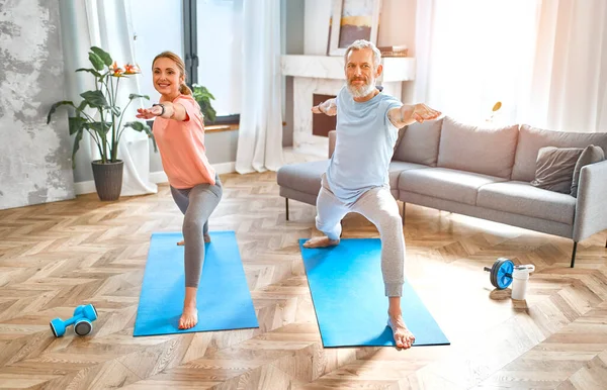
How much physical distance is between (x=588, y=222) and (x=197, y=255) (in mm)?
2378

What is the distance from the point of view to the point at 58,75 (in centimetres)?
501

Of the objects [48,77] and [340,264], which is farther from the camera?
[48,77]

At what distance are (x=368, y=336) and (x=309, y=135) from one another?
4157 millimetres

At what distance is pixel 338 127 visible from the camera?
10.6ft

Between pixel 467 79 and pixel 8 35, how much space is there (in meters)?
3.76

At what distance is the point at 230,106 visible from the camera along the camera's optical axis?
667 centimetres

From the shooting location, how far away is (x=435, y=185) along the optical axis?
446 centimetres

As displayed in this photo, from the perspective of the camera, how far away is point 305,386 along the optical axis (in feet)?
8.02

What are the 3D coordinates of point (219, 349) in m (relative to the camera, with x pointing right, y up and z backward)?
(-0.37, -0.68, -2.75)

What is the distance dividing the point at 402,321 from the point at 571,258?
1664 mm

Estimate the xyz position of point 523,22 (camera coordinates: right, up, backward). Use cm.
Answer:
(176, 138, -500)

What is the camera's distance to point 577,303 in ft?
10.8

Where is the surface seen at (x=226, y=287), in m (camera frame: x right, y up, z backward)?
(-0.43, -0.51, -3.43)

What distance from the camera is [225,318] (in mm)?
3035

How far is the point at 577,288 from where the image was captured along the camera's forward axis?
11.5 feet

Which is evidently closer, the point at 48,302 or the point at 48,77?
the point at 48,302

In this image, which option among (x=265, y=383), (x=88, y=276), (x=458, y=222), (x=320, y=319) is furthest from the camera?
(x=458, y=222)

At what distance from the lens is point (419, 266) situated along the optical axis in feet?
12.5

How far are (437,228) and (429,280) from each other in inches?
42.6

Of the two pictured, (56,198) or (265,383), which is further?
(56,198)

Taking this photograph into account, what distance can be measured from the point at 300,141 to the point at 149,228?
2759 millimetres

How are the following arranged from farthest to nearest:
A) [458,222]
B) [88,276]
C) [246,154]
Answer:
[246,154] → [458,222] → [88,276]
